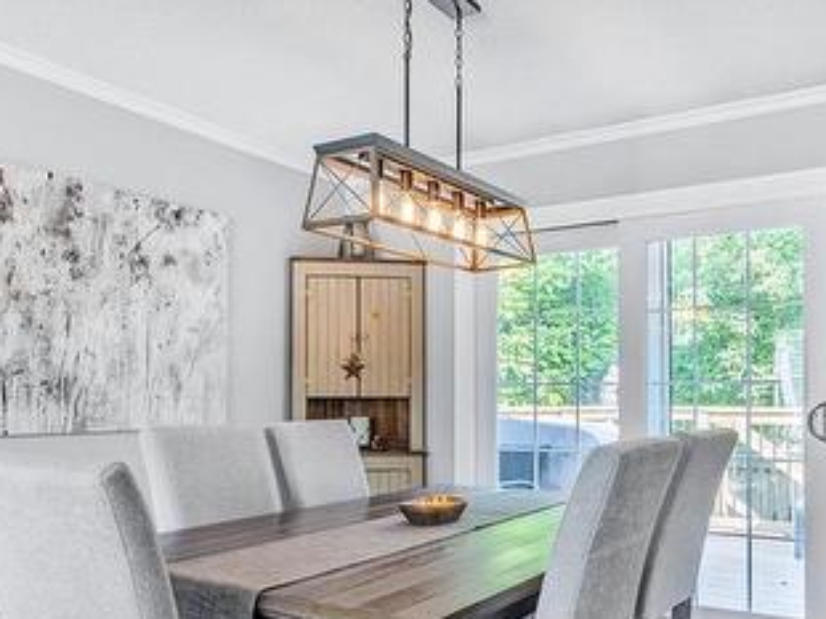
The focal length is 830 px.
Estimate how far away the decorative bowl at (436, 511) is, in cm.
240.4
